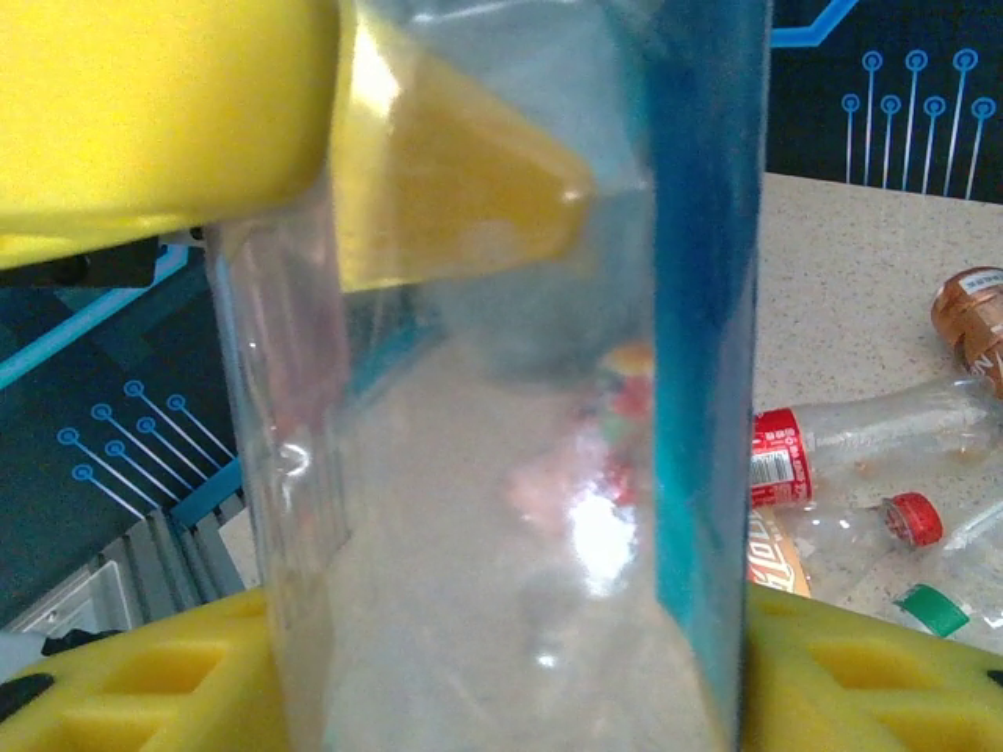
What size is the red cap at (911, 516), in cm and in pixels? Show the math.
Actual span ≈ 2.9 cm
Endpoints: (904, 494), (922, 546)
Apparent span = √((922 - 904)² + (546 - 494)²) = 55 px
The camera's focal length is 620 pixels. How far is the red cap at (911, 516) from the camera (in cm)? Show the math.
Depth = focal length · actual span / apparent span = 620 · 2.9 / 55 = 32.7 cm
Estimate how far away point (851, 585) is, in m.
0.37
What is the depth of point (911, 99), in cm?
54.2
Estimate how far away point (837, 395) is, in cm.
46.3
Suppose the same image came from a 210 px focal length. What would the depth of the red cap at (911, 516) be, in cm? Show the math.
Depth = focal length · actual span / apparent span = 210 · 2.9 / 55 = 11.1 cm
